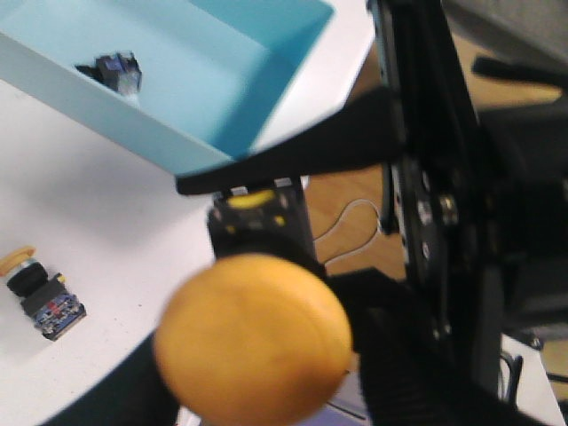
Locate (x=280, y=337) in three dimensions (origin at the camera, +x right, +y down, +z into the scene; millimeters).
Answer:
(-1, 28, 86)

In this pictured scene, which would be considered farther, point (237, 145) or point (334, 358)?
point (237, 145)

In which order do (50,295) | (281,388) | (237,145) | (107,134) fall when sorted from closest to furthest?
(281,388)
(50,295)
(107,134)
(237,145)

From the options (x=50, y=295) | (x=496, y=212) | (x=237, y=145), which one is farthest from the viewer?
(x=237, y=145)

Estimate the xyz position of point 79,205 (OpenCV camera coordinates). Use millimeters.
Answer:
(-197, 11, 420)

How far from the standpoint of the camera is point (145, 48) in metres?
0.504

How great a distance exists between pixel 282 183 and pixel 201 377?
0.066m

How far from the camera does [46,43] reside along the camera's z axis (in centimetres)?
46.8

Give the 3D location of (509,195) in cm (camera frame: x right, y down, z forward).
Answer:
(6.1, 0.1, 11.8)

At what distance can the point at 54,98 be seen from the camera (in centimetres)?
42.4

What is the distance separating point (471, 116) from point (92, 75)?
40.9 cm

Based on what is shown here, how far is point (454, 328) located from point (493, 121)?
2.52 inches

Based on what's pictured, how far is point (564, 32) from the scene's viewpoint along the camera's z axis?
85.5 centimetres

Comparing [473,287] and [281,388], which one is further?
[473,287]

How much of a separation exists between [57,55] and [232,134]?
0.658ft

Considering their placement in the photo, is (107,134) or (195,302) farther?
(107,134)

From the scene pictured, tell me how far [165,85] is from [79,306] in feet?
0.835

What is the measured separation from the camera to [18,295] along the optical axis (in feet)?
1.176

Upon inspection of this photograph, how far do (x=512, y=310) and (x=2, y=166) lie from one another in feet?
1.449

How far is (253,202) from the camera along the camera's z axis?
0.137 metres

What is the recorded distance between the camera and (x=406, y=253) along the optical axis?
148 mm

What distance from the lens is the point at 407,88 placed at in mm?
139

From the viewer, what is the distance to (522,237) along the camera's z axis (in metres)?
0.116
